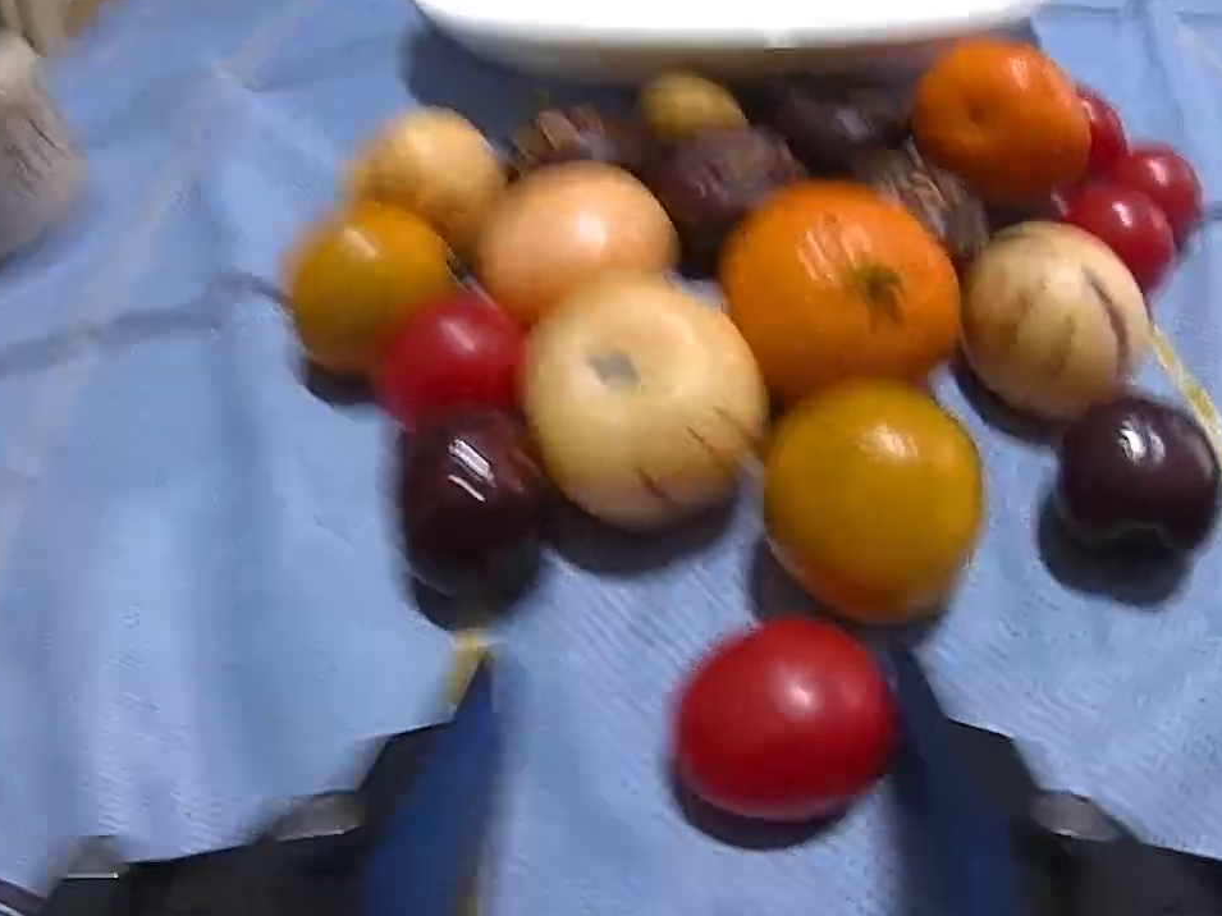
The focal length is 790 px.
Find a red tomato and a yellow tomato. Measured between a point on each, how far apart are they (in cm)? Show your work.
Red tomato: pixel (783, 722), depth ≈ 10.1 cm
Yellow tomato: pixel (877, 490), depth ≈ 11.3 cm
Difference across the image ≈ 3.4 cm
Depth difference = 11.3 - 10.1 = 1.2 cm
Total distance = √(difference across the image² + depth difference²) = √(3.4² + 1.2²) = 3.6 cm
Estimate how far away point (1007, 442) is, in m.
0.152
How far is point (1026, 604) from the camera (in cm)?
13.2
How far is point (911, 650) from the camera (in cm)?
12.9
